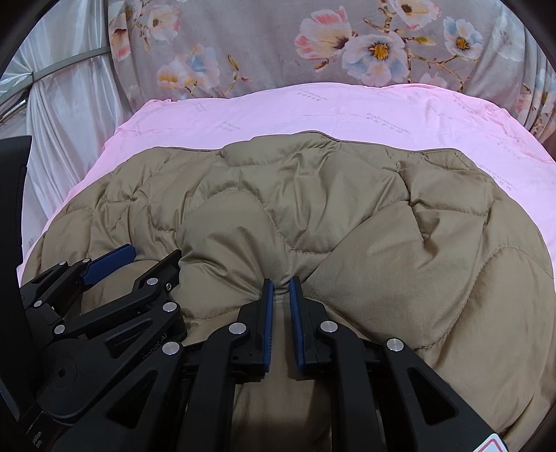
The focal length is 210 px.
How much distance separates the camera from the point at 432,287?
0.076 meters

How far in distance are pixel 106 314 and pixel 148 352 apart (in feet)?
0.100

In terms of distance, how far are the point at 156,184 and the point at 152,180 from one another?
0.012 metres

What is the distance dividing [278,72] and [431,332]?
29.29 inches

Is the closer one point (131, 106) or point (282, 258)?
point (282, 258)

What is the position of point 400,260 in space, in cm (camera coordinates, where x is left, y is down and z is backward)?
(-5.7, 1.3, -9.0)

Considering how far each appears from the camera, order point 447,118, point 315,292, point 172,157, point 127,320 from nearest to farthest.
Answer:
point 127,320, point 315,292, point 172,157, point 447,118

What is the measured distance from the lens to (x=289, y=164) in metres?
0.148

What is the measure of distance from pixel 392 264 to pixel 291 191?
0.077 meters

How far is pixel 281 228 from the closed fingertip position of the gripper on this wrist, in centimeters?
3.9

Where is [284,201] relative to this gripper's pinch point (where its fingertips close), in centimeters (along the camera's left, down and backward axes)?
(-0.2, -5.6, -0.4)

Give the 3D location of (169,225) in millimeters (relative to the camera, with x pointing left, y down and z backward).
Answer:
(85, -6, -151)

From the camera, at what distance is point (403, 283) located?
83 millimetres

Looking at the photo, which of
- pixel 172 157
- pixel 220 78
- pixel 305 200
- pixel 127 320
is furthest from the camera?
pixel 220 78

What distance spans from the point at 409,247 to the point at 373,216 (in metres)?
0.030

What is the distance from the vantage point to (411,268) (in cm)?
8.5

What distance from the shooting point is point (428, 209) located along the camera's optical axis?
106mm

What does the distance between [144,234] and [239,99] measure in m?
0.618

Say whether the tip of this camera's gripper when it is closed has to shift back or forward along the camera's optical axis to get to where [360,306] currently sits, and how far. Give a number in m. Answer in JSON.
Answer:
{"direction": "back", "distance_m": 0.038}

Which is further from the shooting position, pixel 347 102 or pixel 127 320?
pixel 347 102

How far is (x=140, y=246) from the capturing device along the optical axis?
5.99 inches

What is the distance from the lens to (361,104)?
0.409 m

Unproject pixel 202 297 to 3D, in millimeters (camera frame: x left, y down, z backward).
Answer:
(41, 35, -107)

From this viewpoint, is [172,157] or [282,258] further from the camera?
[172,157]

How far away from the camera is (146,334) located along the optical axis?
6.6 cm

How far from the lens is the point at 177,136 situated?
18.13 inches

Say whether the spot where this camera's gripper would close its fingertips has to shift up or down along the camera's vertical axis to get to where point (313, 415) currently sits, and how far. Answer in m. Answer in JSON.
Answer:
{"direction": "down", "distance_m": 0.038}
